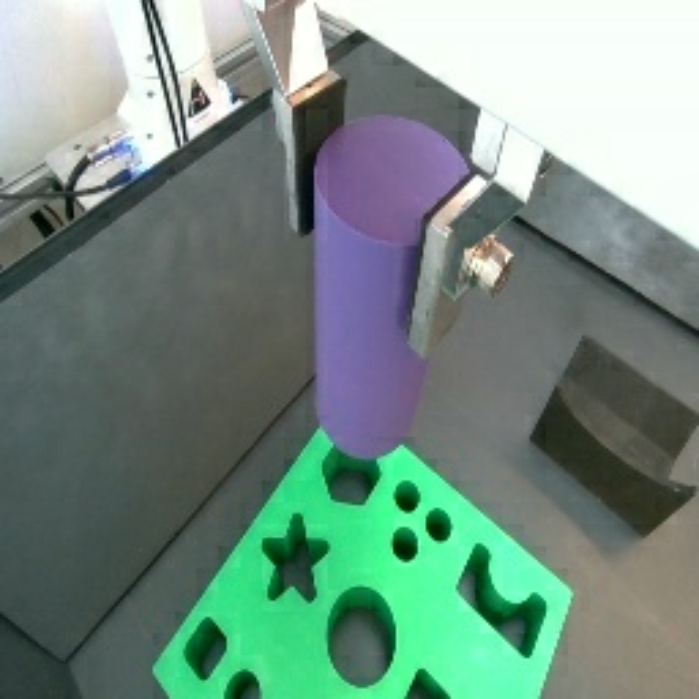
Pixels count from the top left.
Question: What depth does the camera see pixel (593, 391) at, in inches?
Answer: 18.2 in

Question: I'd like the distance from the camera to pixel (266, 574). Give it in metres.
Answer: 0.342 m

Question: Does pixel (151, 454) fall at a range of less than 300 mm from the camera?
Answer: no

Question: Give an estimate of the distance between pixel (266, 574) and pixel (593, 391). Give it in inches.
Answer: 14.6 in

